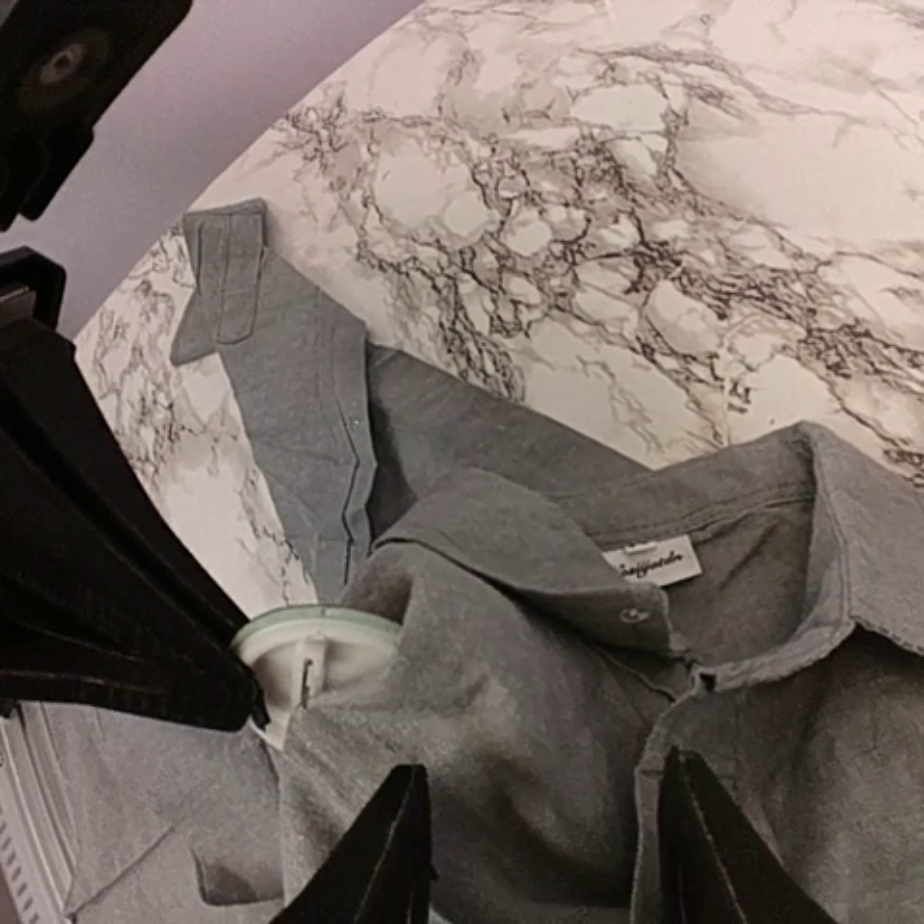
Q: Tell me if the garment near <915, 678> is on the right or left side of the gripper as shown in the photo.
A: Right.
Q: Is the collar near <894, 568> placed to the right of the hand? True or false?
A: True.
